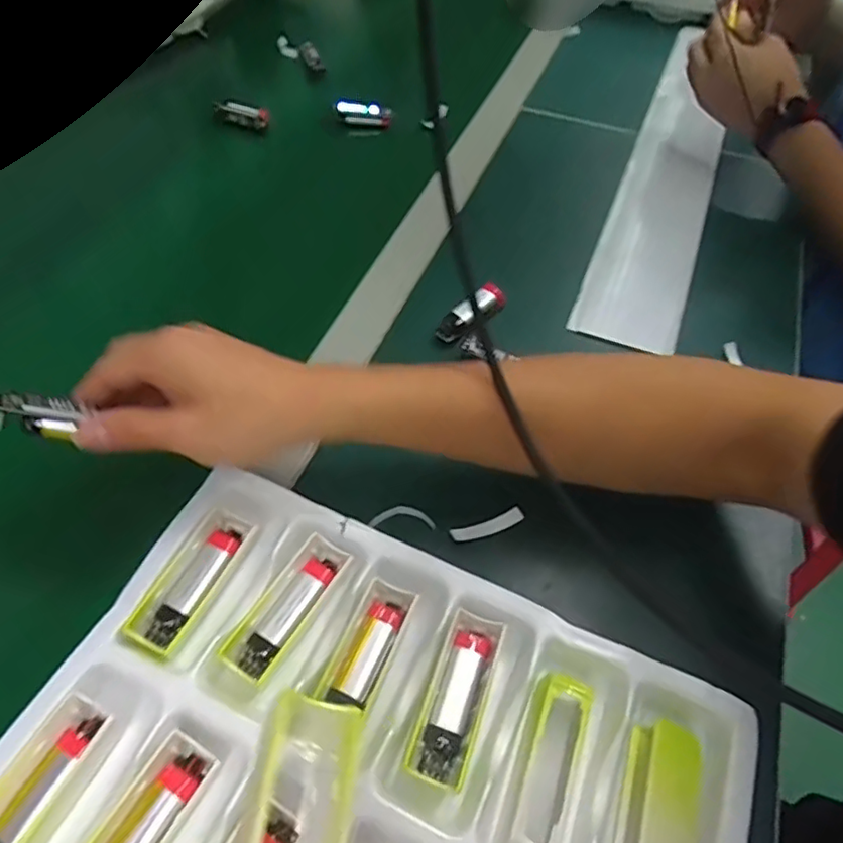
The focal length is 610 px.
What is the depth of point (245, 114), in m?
0.618
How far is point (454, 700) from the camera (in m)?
0.292
